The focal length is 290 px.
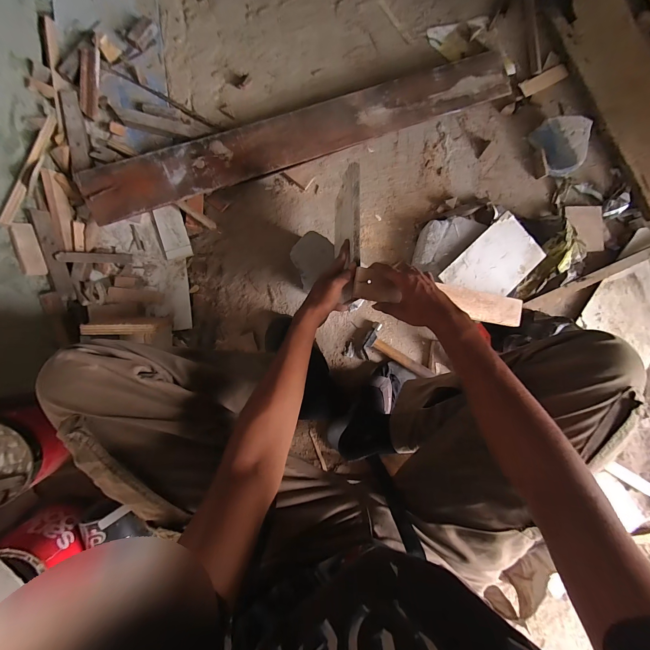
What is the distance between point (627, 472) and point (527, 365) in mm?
760

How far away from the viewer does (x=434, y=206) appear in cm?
76.5

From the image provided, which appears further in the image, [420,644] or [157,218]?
[157,218]

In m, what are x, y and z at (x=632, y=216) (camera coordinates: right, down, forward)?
(0.878, -0.310, 0.833)

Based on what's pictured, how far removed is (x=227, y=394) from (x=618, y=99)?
1.324m

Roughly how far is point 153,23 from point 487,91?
2.699 feet

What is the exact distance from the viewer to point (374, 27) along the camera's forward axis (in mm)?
762

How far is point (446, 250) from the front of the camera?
699 mm

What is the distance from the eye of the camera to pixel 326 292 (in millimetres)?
480

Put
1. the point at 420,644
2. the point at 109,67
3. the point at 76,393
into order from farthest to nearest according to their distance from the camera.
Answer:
1. the point at 109,67
2. the point at 76,393
3. the point at 420,644

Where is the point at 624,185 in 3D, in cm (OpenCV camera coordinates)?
(84.0, -39.1, 81.7)

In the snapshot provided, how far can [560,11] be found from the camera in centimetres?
79.1

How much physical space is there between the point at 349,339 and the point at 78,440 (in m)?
0.534

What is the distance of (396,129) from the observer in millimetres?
730

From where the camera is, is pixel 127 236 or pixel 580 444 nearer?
pixel 580 444

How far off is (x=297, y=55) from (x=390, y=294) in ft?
2.257

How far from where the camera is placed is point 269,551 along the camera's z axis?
337 millimetres

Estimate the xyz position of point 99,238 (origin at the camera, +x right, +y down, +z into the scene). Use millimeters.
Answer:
(-508, -194, 656)

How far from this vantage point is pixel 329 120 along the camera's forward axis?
68.9cm

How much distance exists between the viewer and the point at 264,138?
2.207 ft

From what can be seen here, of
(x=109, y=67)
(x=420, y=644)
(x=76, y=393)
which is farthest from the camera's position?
(x=109, y=67)

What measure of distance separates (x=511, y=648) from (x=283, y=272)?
0.664 meters
